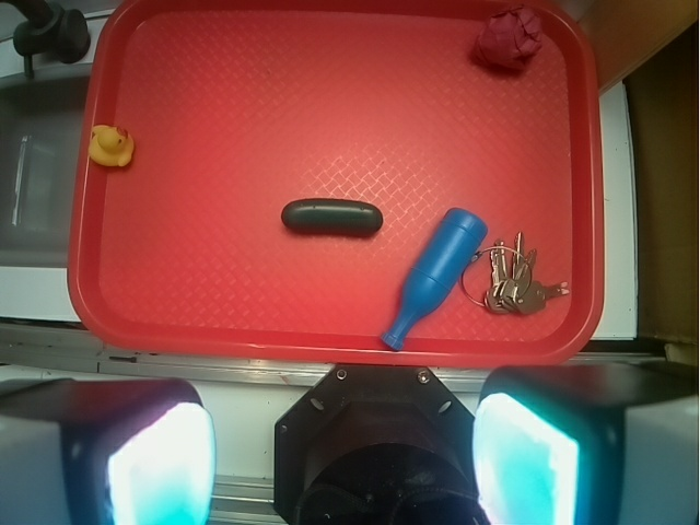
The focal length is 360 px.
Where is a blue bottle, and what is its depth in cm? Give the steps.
Position in the image: (433, 277)
Edges: (391, 347), (473, 215)
Size in pixels = sqrt((473 - 391)**2 + (347 - 215)**2) = 155 px
Physical size ~ 11.0 cm
Distance from the camera = focal length * physical size / size in pixels = 360 * 11.0 / 155 = 25.5 cm
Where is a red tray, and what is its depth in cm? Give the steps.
Position in the image: (328, 66)
Edges: (77, 184), (602, 184)
Size in pixels = 602 - 77 = 525 px
Physical size ~ 41.7 cm
Distance from the camera = focal length * physical size / size in pixels = 360 * 41.7 / 525 = 28.6 cm
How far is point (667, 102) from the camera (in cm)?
24.3
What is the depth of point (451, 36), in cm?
29.1
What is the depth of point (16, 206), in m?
0.313
